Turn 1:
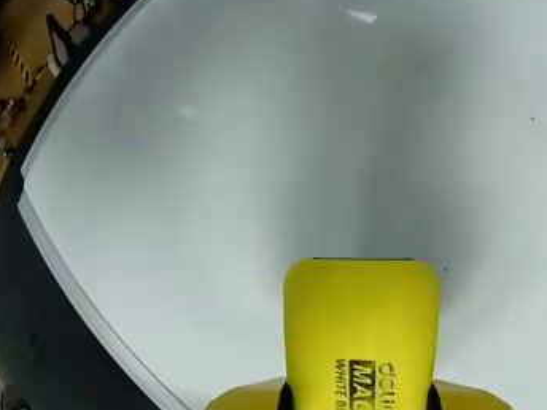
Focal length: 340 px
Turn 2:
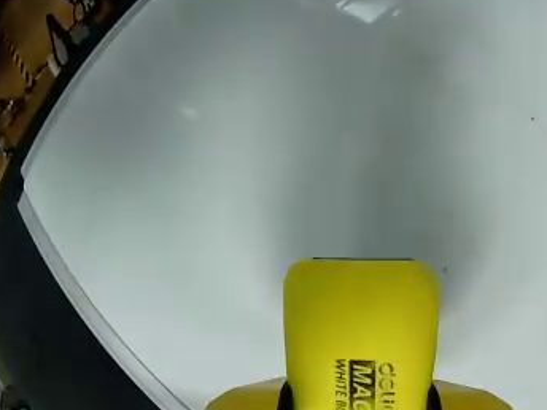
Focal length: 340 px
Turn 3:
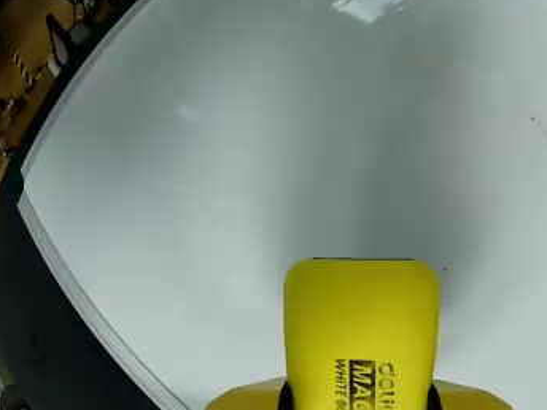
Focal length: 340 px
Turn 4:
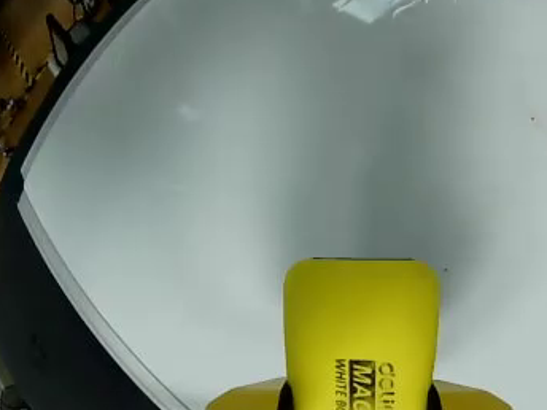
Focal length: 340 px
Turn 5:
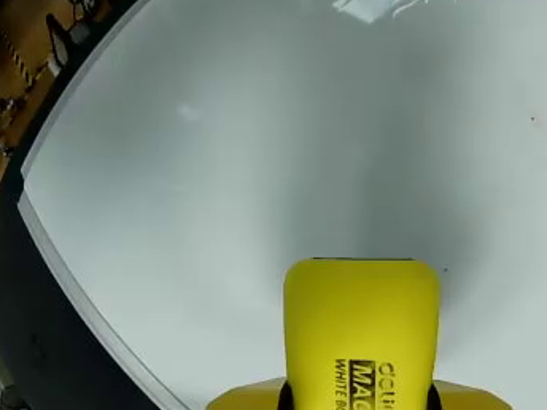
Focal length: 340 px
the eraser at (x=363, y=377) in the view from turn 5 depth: 8.4 centimeters
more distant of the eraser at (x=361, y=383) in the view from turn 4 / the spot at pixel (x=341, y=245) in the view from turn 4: the spot at pixel (x=341, y=245) in the view from turn 4
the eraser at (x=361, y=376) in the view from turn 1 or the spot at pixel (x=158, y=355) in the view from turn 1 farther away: the spot at pixel (x=158, y=355) in the view from turn 1
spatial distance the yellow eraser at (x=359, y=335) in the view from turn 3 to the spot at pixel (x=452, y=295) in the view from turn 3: 8.8 centimeters
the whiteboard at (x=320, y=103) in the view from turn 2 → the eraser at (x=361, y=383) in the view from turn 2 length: 14.1 centimeters
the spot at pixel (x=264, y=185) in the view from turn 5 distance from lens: 17.8 centimeters
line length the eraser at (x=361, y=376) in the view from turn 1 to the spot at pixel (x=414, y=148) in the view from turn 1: 12.0 centimeters
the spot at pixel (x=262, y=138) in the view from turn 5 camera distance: 18.3 centimeters
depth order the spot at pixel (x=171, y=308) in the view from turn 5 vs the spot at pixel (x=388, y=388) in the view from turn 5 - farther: the spot at pixel (x=171, y=308) in the view from turn 5
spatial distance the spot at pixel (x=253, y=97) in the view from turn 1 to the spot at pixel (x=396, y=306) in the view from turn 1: 14.4 centimeters
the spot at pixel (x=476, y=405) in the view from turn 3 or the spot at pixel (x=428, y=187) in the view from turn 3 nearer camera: the spot at pixel (x=476, y=405) in the view from turn 3
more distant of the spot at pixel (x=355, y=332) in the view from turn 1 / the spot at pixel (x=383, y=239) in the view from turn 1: the spot at pixel (x=383, y=239) in the view from turn 1
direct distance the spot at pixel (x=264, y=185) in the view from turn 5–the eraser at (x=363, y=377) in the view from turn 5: 11.5 centimeters
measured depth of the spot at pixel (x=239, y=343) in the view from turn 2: 17.1 centimeters
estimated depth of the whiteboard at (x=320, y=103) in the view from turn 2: 17.7 centimeters
